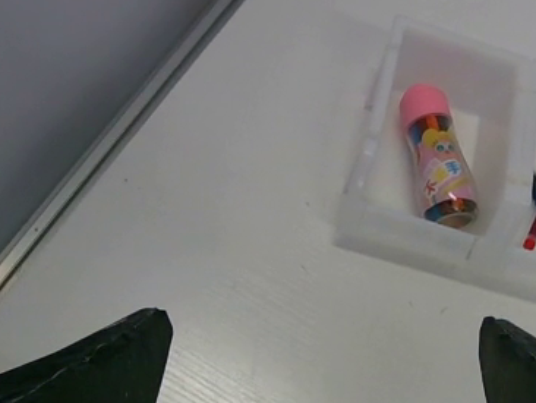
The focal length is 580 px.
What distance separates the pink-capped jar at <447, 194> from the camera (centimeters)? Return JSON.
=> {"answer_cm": 45.0}
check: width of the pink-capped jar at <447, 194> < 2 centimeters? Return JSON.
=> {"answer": false}
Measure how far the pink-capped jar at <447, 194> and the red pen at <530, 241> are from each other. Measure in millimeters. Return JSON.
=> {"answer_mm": 87}
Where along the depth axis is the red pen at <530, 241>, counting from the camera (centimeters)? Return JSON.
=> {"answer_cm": 47.7}
